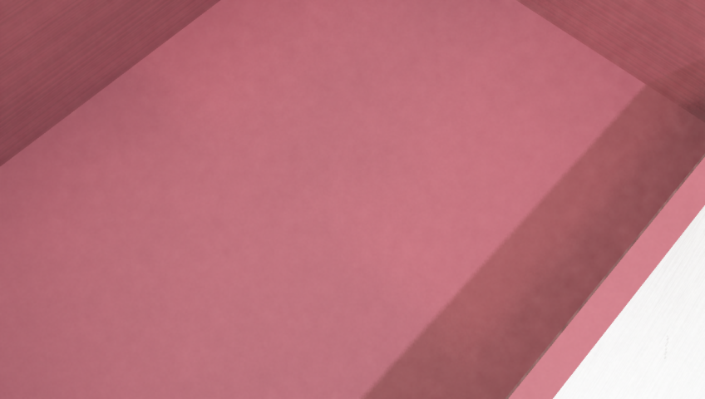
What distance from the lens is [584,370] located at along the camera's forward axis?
8.43 inches

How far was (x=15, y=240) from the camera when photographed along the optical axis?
0.228 metres

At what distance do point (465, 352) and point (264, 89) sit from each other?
0.111 meters

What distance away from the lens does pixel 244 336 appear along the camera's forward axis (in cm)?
21.5

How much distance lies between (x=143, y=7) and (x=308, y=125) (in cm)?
6.7

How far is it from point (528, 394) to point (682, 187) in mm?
60

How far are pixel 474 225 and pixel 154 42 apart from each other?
0.128m

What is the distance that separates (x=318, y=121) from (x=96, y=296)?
0.294 feet

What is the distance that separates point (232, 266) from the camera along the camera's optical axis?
22.5 cm

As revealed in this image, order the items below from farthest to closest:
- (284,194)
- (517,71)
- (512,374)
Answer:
1. (517,71)
2. (284,194)
3. (512,374)

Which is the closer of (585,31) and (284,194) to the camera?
(284,194)

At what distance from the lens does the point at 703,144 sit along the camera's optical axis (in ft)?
0.809

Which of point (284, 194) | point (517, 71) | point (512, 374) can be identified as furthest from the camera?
point (517, 71)

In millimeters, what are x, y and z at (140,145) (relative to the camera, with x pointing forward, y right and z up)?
(244, -70, 18)

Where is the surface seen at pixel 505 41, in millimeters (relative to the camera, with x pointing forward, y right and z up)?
(266, 55, 57)

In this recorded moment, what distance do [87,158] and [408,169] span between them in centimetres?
10.5

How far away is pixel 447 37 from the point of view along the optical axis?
0.266m

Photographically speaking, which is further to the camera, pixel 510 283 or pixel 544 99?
pixel 544 99

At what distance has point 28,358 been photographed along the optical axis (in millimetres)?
211

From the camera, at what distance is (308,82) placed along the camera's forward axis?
25.6 centimetres

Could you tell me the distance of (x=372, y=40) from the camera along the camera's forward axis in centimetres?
26.5

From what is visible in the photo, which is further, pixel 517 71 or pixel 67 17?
pixel 517 71

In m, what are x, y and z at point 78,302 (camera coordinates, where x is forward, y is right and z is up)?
(0.219, -0.081, -0.031)
